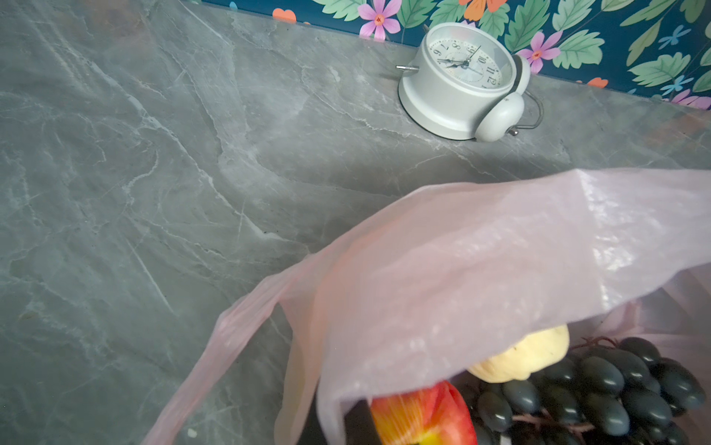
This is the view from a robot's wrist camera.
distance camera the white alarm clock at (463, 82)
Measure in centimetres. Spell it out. twenty-four centimetres
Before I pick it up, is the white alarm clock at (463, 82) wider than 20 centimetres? no
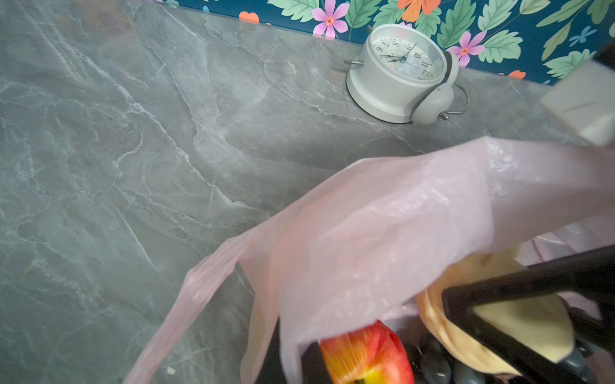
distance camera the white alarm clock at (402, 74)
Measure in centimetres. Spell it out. twenty-four centimetres
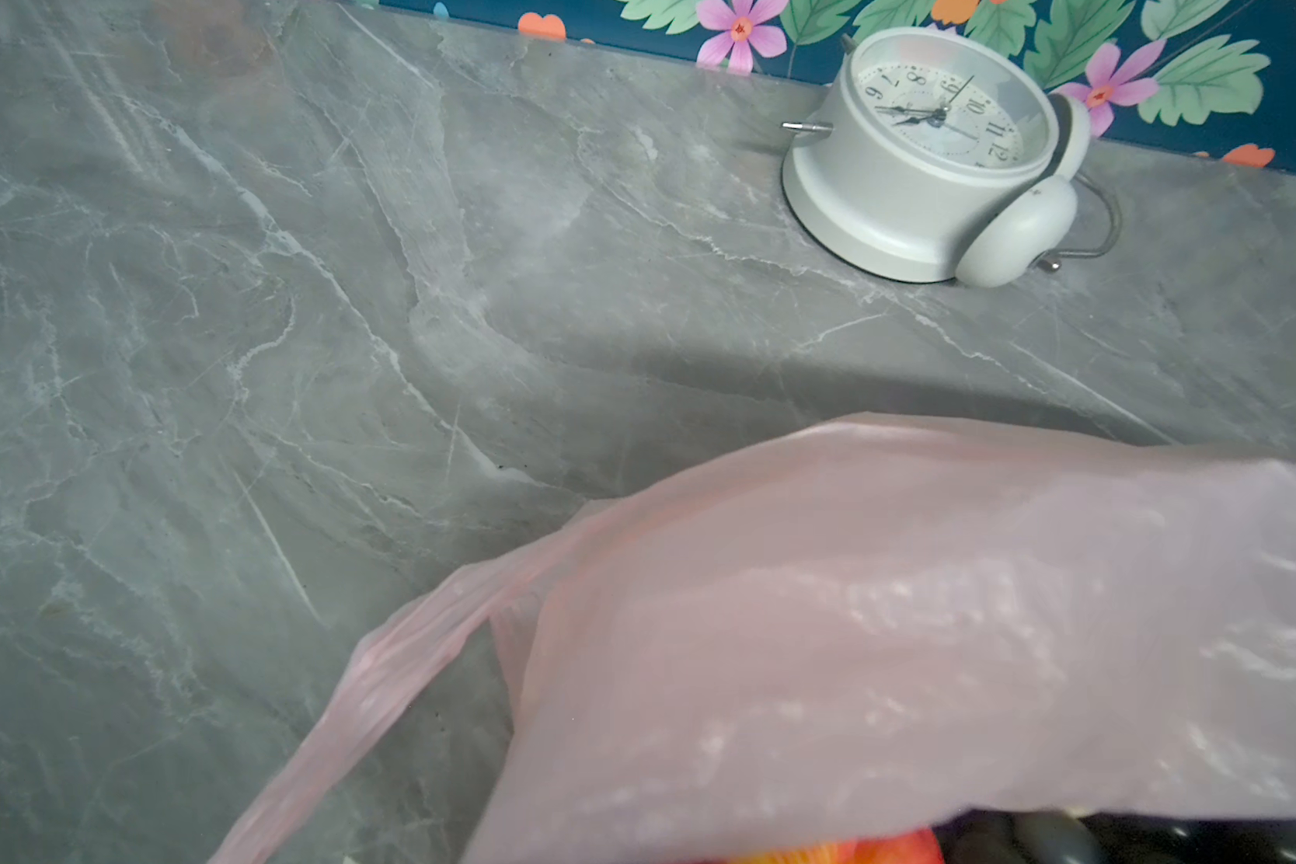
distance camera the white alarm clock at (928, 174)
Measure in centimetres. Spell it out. twenty-three centimetres
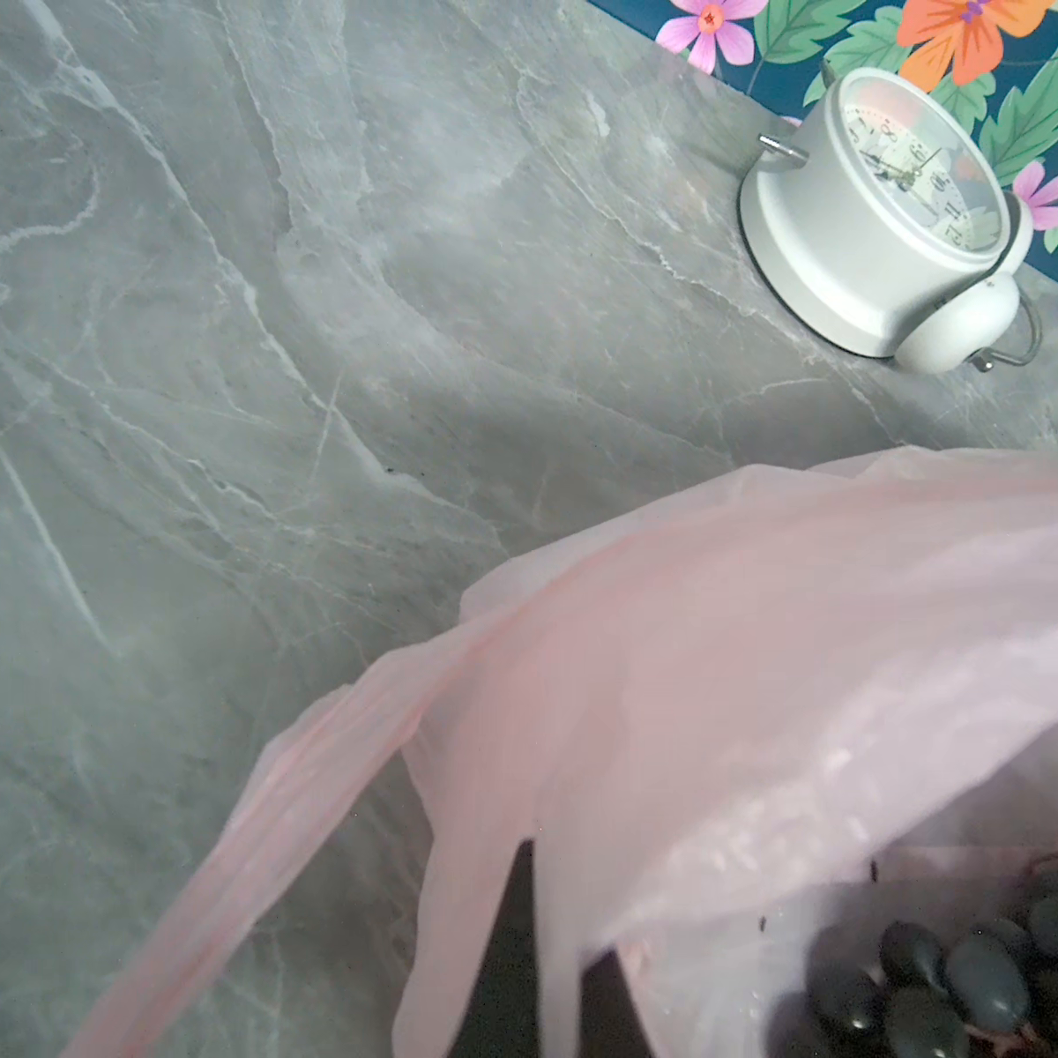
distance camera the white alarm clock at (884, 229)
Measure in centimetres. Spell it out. twenty-four centimetres
